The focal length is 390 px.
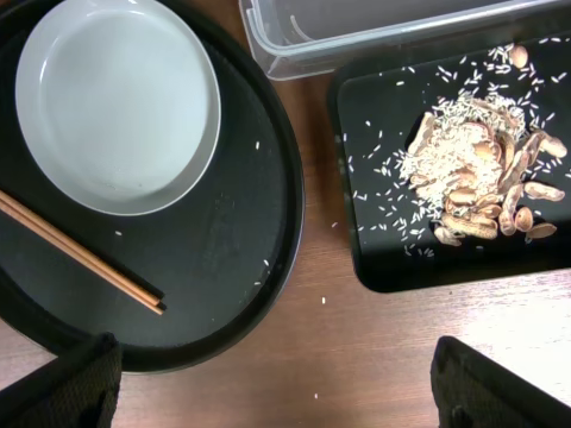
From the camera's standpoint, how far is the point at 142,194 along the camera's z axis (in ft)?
1.185

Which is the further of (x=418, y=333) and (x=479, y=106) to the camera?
(x=418, y=333)

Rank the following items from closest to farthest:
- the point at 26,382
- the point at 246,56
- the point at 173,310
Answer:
the point at 26,382, the point at 246,56, the point at 173,310

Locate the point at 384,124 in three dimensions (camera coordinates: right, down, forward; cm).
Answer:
(8.4, -7.6, 33.0)

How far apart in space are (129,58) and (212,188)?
135mm

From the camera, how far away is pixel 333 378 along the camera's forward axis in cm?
39.3

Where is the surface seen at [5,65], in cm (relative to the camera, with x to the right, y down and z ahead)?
(-26.1, -13.8, 34.8)

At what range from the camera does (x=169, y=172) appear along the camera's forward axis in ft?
1.167

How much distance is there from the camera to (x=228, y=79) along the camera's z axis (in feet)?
1.088

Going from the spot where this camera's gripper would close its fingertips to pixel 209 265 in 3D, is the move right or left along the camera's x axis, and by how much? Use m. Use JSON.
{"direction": "left", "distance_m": 0.070}

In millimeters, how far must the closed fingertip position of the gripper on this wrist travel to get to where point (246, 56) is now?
272

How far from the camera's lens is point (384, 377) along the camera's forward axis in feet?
1.271

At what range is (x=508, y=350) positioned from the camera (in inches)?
14.52

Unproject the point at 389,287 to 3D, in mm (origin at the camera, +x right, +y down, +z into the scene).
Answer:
(90, 64, 340)

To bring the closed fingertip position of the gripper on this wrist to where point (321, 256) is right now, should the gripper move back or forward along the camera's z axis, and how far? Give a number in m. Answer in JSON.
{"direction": "forward", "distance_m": 0.270}

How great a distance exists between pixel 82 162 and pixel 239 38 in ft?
0.614

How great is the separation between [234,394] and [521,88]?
0.393m

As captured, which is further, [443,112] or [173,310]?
[173,310]

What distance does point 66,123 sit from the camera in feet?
1.163

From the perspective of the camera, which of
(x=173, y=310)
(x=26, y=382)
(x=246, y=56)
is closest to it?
(x=26, y=382)

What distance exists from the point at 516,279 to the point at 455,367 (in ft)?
1.054

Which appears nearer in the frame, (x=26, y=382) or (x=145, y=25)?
(x=26, y=382)

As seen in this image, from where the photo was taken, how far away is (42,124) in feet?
1.149

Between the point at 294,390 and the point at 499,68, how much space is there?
1.155ft

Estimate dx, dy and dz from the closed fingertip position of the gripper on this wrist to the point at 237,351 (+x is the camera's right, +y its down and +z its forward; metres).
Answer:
(-0.047, 0.107, 0.301)

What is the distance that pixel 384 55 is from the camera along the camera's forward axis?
316 mm

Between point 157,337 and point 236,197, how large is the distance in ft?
0.565
